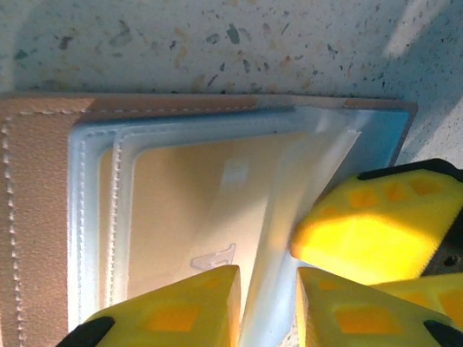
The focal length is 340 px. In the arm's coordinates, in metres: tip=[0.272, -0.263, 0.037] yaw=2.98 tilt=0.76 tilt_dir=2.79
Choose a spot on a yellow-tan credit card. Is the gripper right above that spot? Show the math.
Yellow-tan credit card: at (181, 204)
Spot straight below the gripper: (216, 236)
Offset right in the picture ≈ -0.010 m
Offset up in the picture ≈ 0.019 m
Picture right, in the arm's axes = (cos(yaw), sin(yaw)) = (cos(2.98), sin(2.98)) = (-0.987, 0.161)
Picture up, in the arm's axes = (-sin(yaw), cos(yaw)) = (-0.161, -0.987)
Move = offset right × picture right + offset up × picture up = -0.010 × (-0.987, 0.161) + 0.019 × (-0.161, -0.987) = (0.007, -0.020) m
Goal = tip + move = (0.272, -0.263) + (0.007, -0.020) = (0.279, -0.283) m
Length of the move = √(0.007² + (-0.020)²) = 0.021 m
Lined up (within 0.02 m)? 0.021 ≥ 0.02, so no
